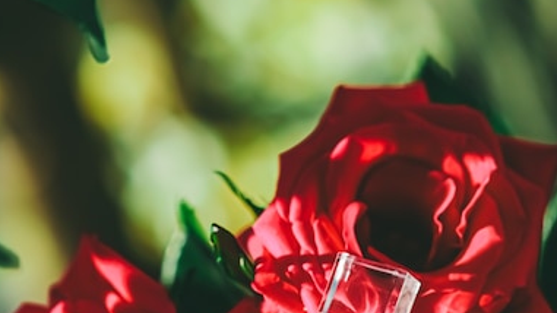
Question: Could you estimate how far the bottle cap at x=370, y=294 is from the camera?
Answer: Depth: 36.8 cm.

